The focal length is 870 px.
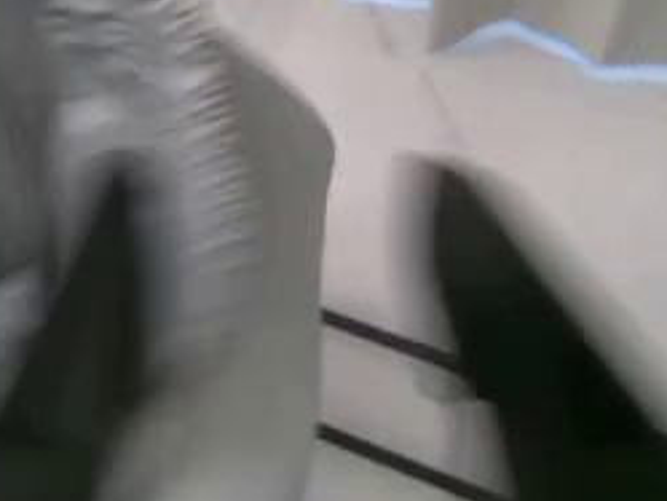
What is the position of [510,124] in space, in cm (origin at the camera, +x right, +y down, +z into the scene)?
(25.6, -18.7, 131.2)

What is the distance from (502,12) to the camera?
1.365m

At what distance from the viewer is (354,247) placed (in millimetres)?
1201

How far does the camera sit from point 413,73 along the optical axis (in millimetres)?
1358

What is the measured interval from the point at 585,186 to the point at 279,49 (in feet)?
1.645

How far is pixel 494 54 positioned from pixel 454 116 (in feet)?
0.461

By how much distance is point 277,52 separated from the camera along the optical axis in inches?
53.67

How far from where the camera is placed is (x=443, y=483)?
105.2cm

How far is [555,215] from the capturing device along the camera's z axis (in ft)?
4.050

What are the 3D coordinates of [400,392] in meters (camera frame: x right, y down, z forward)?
(0.079, 0.173, 1.103)

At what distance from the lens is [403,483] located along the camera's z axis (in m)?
1.052

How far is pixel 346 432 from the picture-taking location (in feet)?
3.526

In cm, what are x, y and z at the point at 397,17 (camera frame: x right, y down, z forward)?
(10.2, -38.0, 141.7)

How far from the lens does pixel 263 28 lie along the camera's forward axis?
1.405 m
